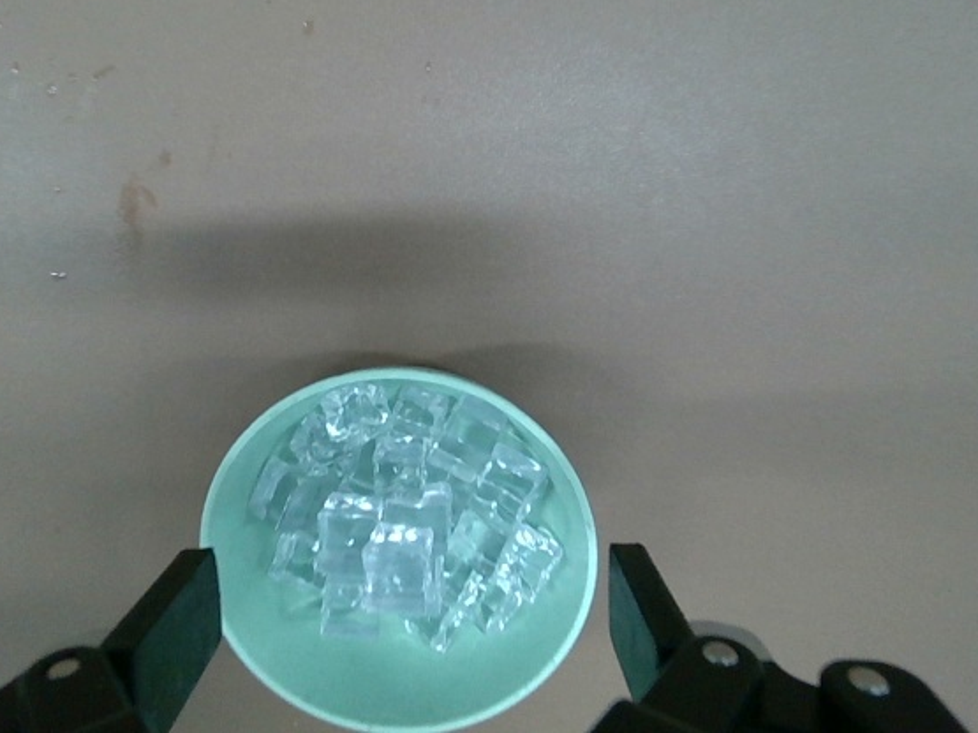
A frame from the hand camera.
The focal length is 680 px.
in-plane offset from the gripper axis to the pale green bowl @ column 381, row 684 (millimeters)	left: 17; down: 90
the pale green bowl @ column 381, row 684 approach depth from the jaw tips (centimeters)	8
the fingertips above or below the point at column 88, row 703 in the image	above
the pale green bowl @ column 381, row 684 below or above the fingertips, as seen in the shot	below
